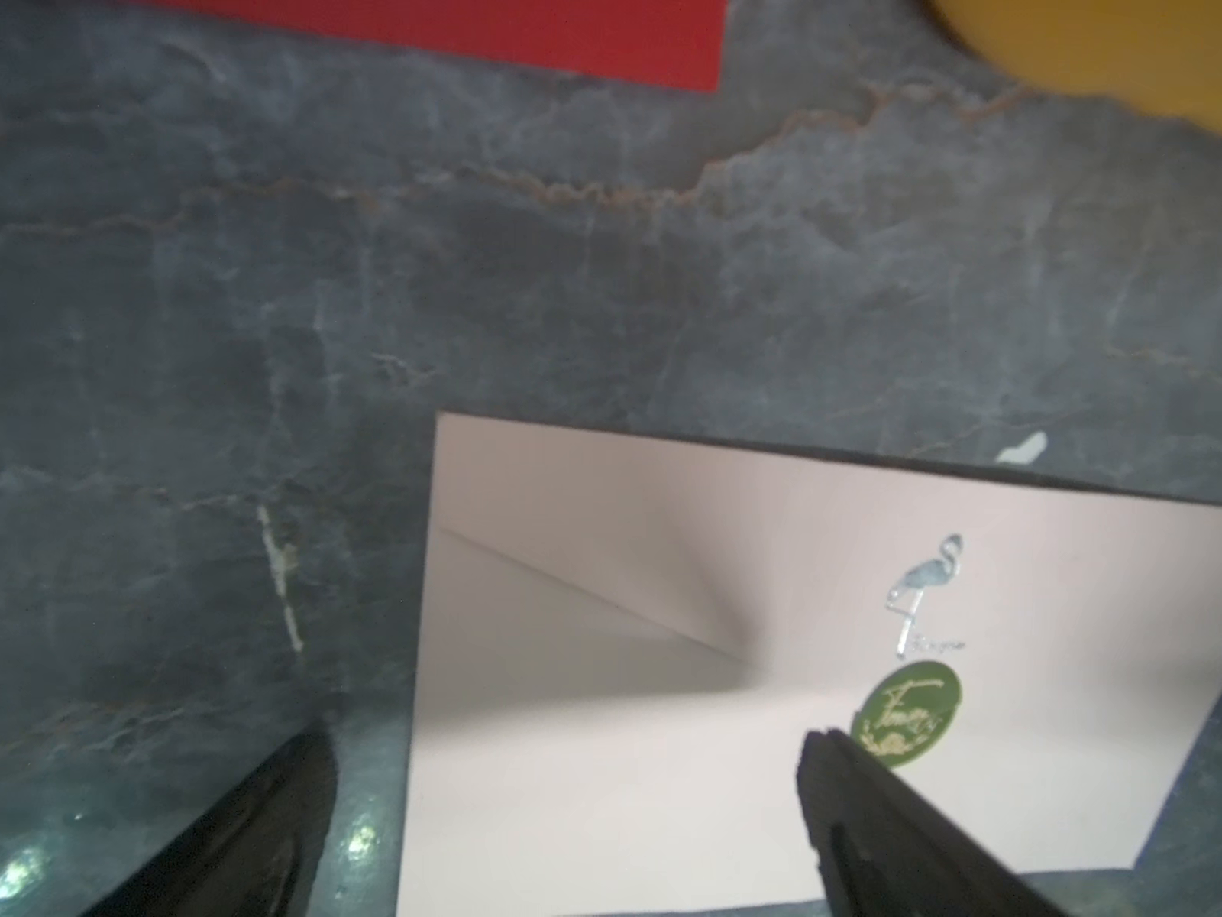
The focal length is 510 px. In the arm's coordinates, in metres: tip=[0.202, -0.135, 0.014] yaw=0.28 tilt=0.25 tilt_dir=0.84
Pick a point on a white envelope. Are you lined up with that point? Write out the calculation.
White envelope: at (657, 622)
Where the gripper would land: (554, 714)
Error right in the picture: about 0.020 m
Error up in the picture: about 0.017 m
Picture right, in the arm's axes = (cos(yaw), sin(yaw)) = (cos(0.28), sin(0.28)) = (0.961, 0.276)
Picture up, in the arm's axes = (-sin(yaw), cos(yaw)) = (-0.276, 0.961)
Move = error right * picture right + error up * picture up = 0.020 * (0.961, 0.276) + 0.017 * (-0.276, 0.961) = (0.015, 0.022) m
Goal = tip + move = (0.202, -0.135) + (0.015, 0.022) = (0.217, -0.113) m
Distance to move = sqrt(0.015^2 + 0.022^2) = 0.027 m
Lined up (within 0.02 m)? 0.027 >= 0.02, so no
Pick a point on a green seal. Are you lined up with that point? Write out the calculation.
Green seal: at (907, 714)
Where the gripper would land: (554, 714)
Error right in the picture: about 0.087 m
Error up in the picture: about -0.017 m
Picture right, in the arm's axes = (cos(yaw), sin(yaw)) = (cos(0.28), sin(0.28)) = (0.961, 0.276)
Picture up, in the arm's axes = (-sin(yaw), cos(yaw)) = (-0.276, 0.961)
Move = error right * picture right + error up * picture up = 0.087 * (0.961, 0.276) + (-0.017) * (-0.276, 0.961) = (0.088, 0.008) m
Goal = tip + move = (0.202, -0.135) + (0.088, 0.008) = (0.290, -0.127) m
Distance to move = sqrt(0.088^2 + 0.008^2) = 0.088 m
Lined up (within 0.02 m)? 0.088 >= 0.02, so no
